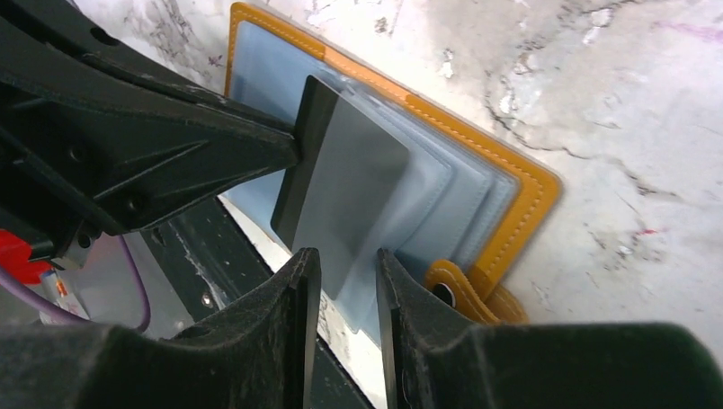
[INFO] 3D distance between the surface at x=439, y=13 and the surface at x=388, y=208: 68 mm.
[INFO] the surface at x=352, y=172 depth from viewpoint: 153 mm.
[INFO] sensor-to-surface at x=439, y=13 distance: 124 mm.
[INFO] d(the surface at x=352, y=172, the surface at x=286, y=130): 35 mm.
